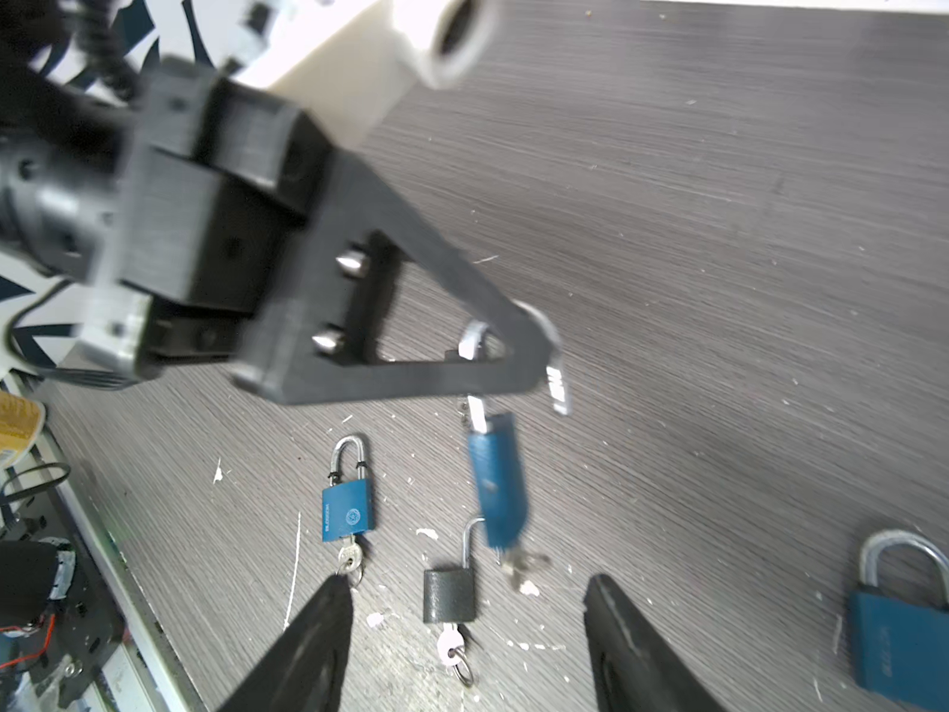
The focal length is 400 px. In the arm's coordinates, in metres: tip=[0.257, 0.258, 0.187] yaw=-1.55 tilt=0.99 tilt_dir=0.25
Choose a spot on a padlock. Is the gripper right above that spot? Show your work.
Padlock: pixel (497, 480)
Going straight down, the gripper lands at: (560, 591)
Offset right in the picture ≈ 0.003 m
Offset up in the picture ≈ 0.028 m
Picture right, in the arm's axes = (cos(yaw), sin(yaw)) = (cos(-1.55), sin(-1.55)) = (0.021, -1.000)
Picture up, in the arm's axes = (-sin(yaw), cos(yaw)) = (1.000, 0.021)
Move = offset right * picture right + offset up * picture up = 0.003 * (0.021, -1.000) + 0.028 * (1.000, 0.021) = (0.028, -0.002) m
Goal = tip + move = (0.257, 0.258) + (0.028, -0.002) = (0.285, 0.256) m
Distance to move = sqrt(0.028^2 + (-0.002)^2) = 0.028 m
Lined up (within 0.02 m)? 0.028 >= 0.02, so no
